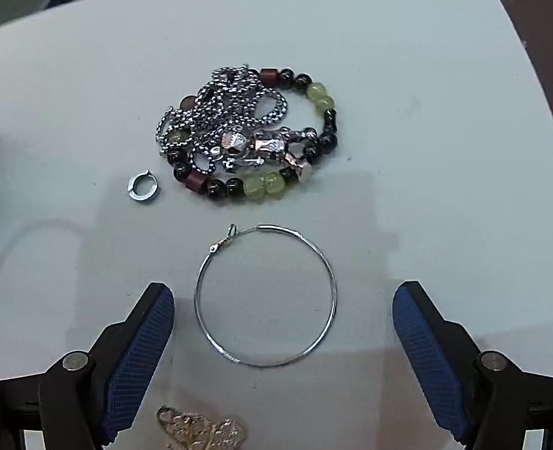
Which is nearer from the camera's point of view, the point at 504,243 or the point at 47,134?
the point at 504,243

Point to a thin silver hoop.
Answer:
[266, 296]

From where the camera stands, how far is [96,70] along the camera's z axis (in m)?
0.159

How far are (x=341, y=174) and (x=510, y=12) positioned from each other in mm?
769

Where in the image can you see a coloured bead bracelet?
(253, 138)

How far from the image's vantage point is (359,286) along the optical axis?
0.405 ft

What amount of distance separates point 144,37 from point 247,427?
185 millimetres

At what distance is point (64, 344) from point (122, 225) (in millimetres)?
57

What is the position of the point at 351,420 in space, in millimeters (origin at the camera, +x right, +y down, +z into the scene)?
(26, 69, 111)

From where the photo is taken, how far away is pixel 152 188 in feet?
0.456

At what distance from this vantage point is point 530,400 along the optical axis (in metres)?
0.062

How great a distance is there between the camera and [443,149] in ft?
0.435

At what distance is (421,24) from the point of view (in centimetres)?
14.9

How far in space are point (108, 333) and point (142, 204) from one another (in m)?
0.064

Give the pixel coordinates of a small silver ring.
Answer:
(140, 186)

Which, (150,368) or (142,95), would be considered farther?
(142,95)

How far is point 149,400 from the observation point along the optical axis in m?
0.118

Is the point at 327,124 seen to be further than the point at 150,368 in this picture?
Yes

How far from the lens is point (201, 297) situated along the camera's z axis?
12.7cm

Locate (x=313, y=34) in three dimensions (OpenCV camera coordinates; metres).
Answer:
(0.017, -0.089, 0.153)
